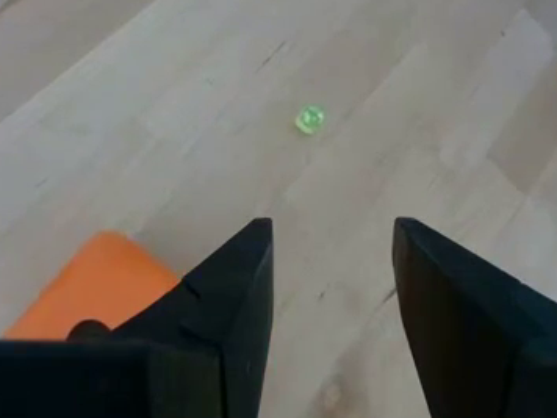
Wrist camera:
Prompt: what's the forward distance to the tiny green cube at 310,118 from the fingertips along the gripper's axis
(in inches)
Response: 8.6 in

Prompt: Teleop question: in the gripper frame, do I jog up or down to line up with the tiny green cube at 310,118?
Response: down

